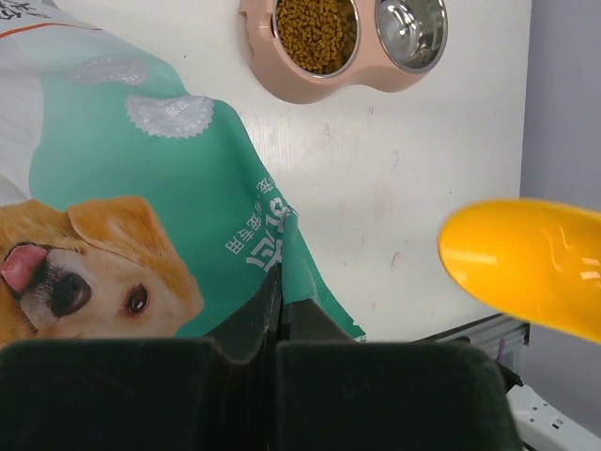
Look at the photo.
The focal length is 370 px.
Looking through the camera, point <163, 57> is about 39.4 cm away.
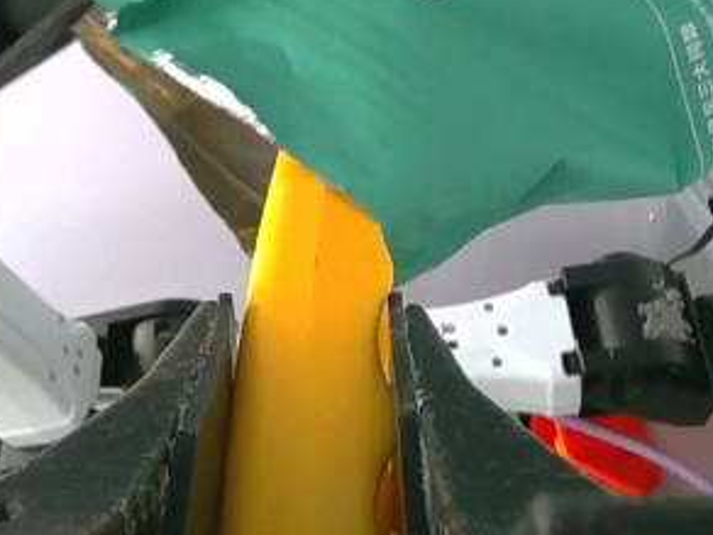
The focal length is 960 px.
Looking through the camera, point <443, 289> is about 90.5 cm away.
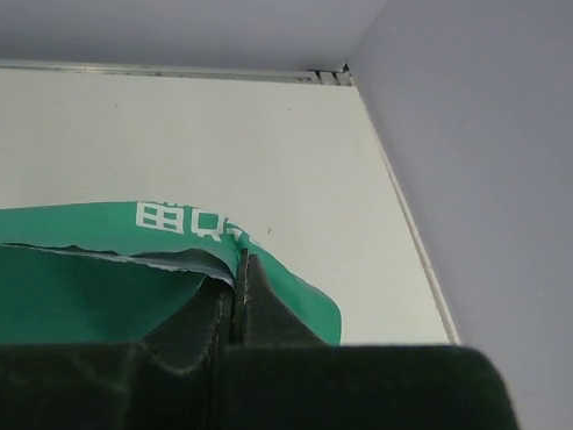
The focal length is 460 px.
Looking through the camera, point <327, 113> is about 65.8 cm away.
